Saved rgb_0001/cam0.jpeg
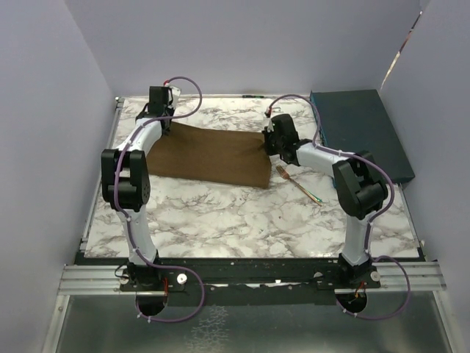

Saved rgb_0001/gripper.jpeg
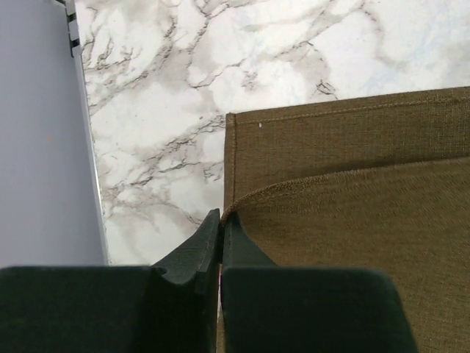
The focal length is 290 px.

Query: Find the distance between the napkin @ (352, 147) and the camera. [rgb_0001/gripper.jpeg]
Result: approx. 20.6 cm
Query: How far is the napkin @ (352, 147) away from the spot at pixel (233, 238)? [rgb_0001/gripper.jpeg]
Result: approx. 14.1 cm
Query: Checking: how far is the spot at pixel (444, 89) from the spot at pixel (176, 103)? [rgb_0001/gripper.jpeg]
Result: approx. 21.0 cm
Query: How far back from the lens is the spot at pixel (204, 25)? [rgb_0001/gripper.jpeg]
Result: approx. 25.0 cm
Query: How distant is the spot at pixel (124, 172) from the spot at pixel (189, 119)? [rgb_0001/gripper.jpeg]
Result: approx. 9.7 cm
